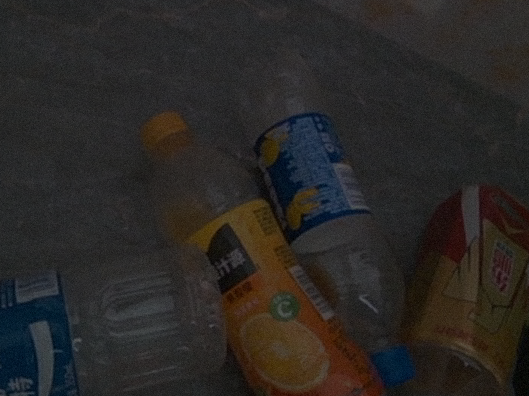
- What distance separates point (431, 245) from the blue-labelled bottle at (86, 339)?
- 256 millimetres
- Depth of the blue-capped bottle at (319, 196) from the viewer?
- 375 millimetres
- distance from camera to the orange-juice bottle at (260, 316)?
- 321 millimetres
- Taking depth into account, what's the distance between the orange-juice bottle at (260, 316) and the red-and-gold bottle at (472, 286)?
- 140 millimetres
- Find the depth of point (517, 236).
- 416 millimetres
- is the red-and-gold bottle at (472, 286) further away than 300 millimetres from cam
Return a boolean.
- true
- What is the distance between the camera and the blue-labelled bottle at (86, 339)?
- 267 millimetres
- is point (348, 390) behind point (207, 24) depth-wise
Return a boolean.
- false
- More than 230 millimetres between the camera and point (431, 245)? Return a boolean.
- true
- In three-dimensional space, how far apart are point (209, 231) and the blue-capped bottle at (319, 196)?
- 81 millimetres
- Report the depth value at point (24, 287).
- 268 millimetres
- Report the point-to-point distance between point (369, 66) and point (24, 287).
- 385 millimetres
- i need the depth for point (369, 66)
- 550 millimetres
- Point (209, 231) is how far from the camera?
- 331 millimetres
